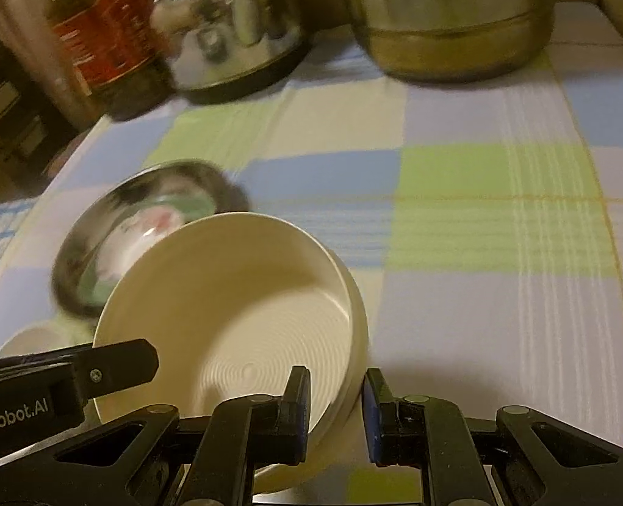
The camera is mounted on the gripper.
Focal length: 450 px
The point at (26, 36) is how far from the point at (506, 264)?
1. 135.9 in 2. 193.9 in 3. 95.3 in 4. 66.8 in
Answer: 3.
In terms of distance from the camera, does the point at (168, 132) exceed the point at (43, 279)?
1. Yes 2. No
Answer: 1.
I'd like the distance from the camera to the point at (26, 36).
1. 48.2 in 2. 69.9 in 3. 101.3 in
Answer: 2.
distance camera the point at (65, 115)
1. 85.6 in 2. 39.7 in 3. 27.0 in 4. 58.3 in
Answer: 1.
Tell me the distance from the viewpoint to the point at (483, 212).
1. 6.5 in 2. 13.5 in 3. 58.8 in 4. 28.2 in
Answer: 2.
